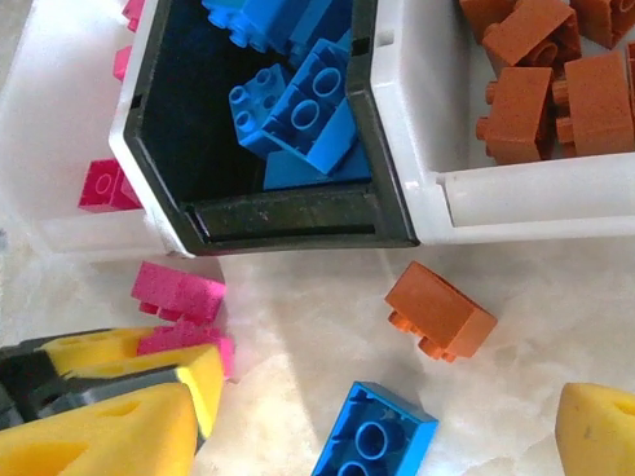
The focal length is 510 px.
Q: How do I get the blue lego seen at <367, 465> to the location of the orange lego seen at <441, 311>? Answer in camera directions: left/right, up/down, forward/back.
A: right 1.0 inches, up 2.3 inches, back 0.2 inches
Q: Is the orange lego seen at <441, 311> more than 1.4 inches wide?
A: no
